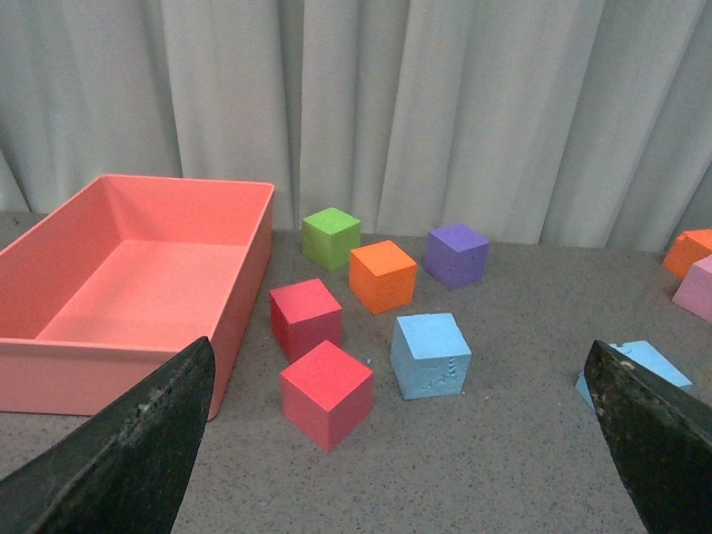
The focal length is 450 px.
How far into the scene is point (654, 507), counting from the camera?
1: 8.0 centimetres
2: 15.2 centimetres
1: 8.0 centimetres
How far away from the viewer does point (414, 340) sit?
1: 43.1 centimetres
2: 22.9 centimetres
1: 43.1 centimetres
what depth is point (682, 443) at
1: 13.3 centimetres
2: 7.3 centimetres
2: 7.3 centimetres
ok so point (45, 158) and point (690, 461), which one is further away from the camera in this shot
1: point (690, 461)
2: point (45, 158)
2: point (45, 158)
